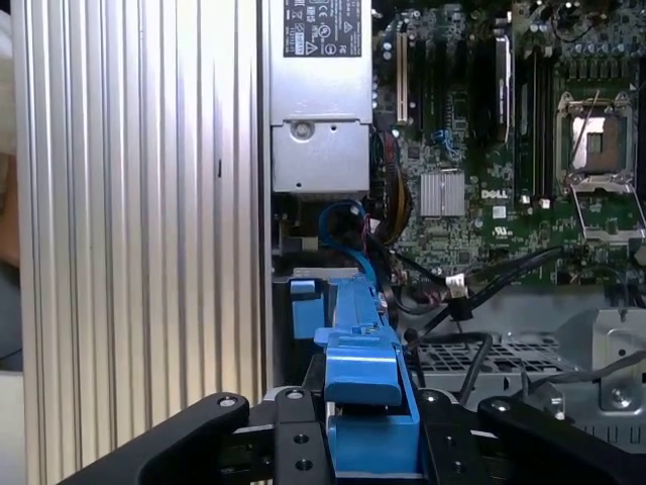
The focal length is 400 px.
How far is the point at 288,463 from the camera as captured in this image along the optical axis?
0.265 ft

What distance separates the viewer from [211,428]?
0.096 metres

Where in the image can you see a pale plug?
(454, 288)

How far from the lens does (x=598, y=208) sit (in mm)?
398

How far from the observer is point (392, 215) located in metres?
0.334

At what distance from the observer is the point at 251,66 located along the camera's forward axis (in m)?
0.419

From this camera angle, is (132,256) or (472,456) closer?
(472,456)

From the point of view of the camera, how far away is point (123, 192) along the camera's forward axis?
16.71 inches

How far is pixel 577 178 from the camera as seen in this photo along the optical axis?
39.2 cm

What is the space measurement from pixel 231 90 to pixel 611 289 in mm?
449

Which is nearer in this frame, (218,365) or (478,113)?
(478,113)

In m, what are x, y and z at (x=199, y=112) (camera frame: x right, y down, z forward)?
(-0.132, -0.143, 0.423)

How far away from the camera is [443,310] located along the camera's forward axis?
1.281 ft

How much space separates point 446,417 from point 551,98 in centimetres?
39.3

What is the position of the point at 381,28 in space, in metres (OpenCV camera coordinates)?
(0.055, -0.210, 0.382)

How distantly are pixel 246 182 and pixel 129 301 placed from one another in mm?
181

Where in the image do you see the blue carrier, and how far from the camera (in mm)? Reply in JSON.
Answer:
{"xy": [363, 388], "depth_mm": 104}

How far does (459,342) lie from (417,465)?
0.335 m

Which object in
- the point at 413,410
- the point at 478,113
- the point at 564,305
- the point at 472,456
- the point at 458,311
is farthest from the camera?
the point at 564,305
